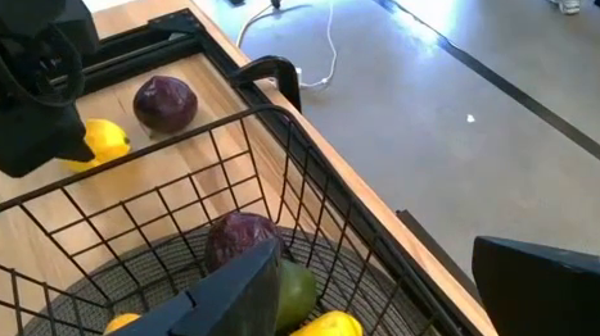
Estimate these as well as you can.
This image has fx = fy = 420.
| distance camera to point (546,178) | 148 centimetres |
| sensor-to-point (109,77) distance | 55 centimetres |
| camera depth of point (183,104) | 47 centimetres |
| closer to viewer point (251,278) vs point (469,90) | point (251,278) |
| depth to point (140,112) | 47 centimetres |
| est. distance point (454,304) to point (109,77) | 48 centimetres |
